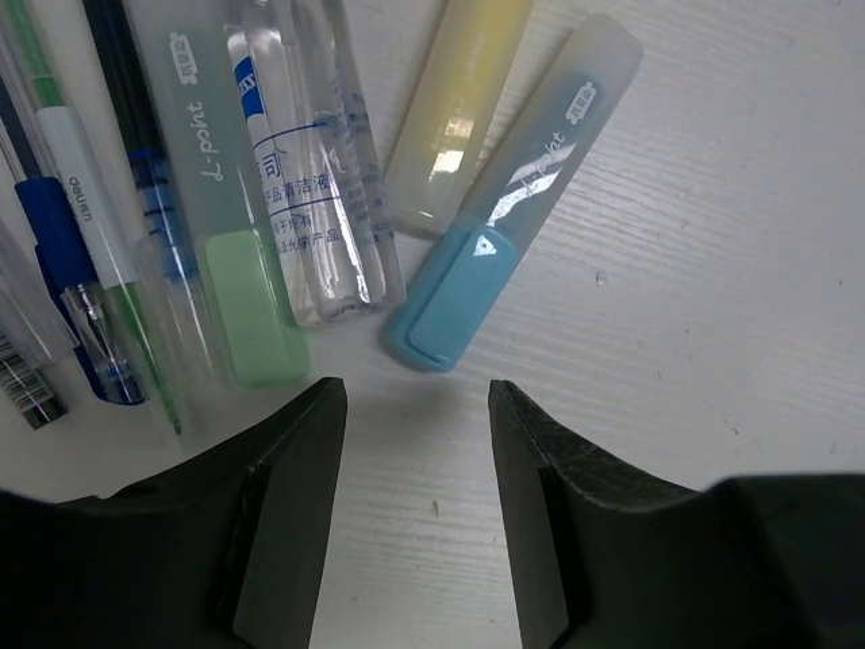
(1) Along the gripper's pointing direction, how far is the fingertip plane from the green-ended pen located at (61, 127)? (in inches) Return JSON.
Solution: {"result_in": 1.9}
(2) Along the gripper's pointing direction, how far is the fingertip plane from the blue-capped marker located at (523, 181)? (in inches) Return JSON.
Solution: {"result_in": 2.0}
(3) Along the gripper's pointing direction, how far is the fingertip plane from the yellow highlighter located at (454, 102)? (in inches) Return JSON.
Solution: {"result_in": 2.5}
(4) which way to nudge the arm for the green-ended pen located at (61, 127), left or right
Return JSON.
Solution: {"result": "left"}
